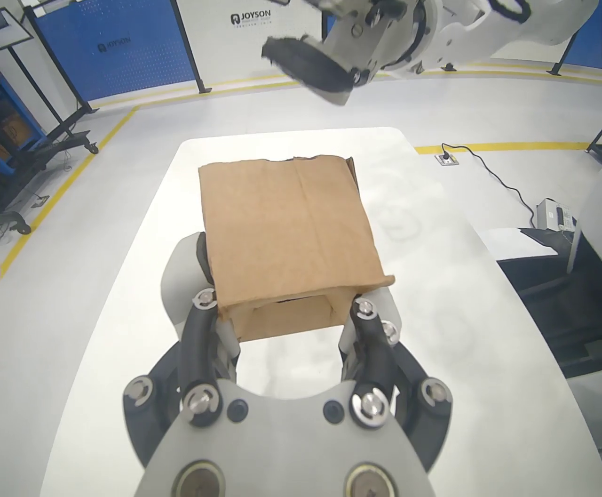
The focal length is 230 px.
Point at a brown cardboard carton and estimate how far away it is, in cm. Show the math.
Pixel: (291, 249)
Edge pixels: (208, 255), (370, 228)
Size in the image = sqrt((370 - 208)**2 + (255 - 228)**2) = 164 px
True size ~ 7.3 cm
Depth = focal length * true size / size in the image = 230 * 7.3 / 164 = 10.2 cm
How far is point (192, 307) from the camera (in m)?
0.084
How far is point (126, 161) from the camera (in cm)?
179.7
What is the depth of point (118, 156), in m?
1.855
